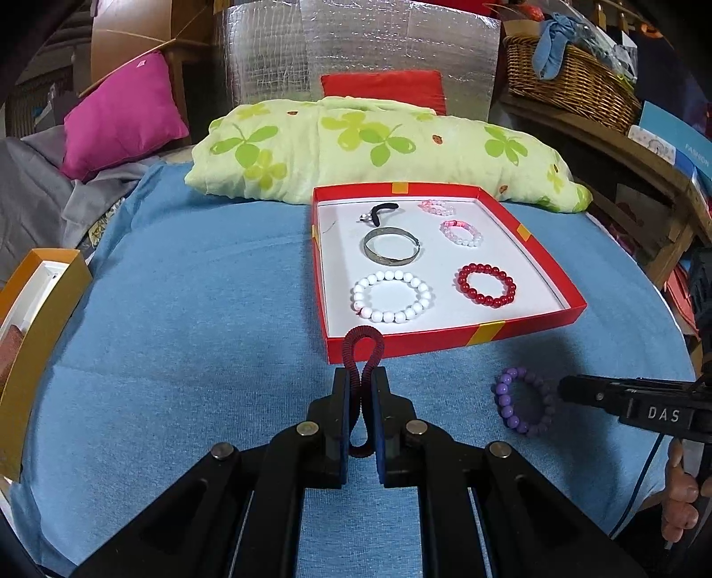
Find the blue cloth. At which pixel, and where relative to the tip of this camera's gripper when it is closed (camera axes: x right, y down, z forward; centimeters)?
(200,311), offset (-15.1, -2.9, 10.6)

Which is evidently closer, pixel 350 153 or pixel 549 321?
pixel 549 321

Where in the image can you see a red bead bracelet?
(486, 285)

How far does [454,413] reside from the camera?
0.174 meters

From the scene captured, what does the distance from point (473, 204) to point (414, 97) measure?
0.619 meters

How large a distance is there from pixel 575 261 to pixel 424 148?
0.971ft

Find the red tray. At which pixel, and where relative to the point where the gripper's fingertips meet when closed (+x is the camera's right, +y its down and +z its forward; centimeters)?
(445,340), offset (6.8, -0.8, 6.7)

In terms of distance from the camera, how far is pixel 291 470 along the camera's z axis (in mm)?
62

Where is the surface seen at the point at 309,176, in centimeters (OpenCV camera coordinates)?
(-6.8, -19.2, 37.2)

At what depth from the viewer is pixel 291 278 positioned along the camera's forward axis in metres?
0.271

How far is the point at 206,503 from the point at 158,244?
1.346 feet

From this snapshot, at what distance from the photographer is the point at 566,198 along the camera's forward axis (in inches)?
16.12

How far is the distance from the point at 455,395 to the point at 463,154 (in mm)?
383

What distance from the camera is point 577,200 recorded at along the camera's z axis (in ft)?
1.392

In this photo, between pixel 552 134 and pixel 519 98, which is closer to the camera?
pixel 519 98

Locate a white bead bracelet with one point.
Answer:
[392,291]

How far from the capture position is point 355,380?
0.119 meters

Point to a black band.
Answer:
(374, 215)

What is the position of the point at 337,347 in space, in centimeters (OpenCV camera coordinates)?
(-1.3, 2.9, 18.6)

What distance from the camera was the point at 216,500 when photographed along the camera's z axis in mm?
48

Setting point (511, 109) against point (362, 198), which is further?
point (511, 109)

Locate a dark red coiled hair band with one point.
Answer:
(363,355)

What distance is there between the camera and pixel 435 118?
395mm
